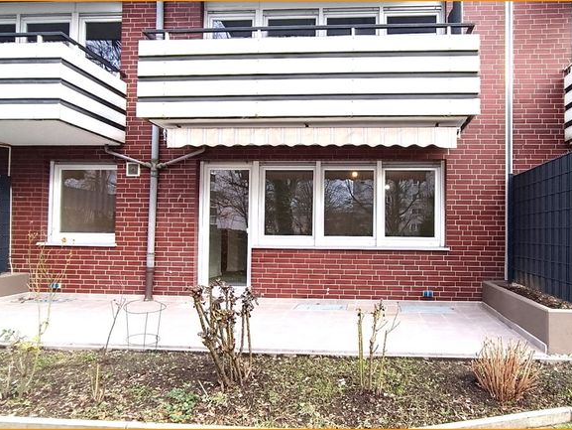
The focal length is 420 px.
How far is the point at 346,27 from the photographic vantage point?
22.8 feet

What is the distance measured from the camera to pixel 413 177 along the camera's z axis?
828 cm

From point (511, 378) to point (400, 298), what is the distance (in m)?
4.65

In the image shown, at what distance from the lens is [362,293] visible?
830 cm

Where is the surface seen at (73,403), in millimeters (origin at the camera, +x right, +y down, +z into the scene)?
(-1826, 1656, 3965)

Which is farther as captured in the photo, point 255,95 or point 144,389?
point 255,95

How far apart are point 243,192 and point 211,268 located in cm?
181

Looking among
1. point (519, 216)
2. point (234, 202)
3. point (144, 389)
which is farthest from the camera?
point (234, 202)

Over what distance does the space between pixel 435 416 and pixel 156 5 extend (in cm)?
937

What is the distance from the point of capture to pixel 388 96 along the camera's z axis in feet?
22.7

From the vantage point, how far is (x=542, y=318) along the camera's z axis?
493 centimetres

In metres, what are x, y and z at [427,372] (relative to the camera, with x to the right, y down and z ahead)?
(1.51, 1.67, 4.23)

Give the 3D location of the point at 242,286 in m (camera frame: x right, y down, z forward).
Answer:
(-0.88, 1.52, 9.11)

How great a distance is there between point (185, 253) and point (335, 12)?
6039 millimetres

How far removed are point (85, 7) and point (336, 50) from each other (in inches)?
236

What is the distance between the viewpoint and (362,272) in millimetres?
8312

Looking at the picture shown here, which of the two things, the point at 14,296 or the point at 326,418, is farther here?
the point at 14,296

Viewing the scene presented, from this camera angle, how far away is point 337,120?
728 centimetres

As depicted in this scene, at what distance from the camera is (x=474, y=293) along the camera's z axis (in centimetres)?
783

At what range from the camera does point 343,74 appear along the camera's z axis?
7135 mm

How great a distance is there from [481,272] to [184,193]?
248 inches

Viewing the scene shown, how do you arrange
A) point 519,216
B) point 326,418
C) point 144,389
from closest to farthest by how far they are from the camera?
point 326,418, point 144,389, point 519,216
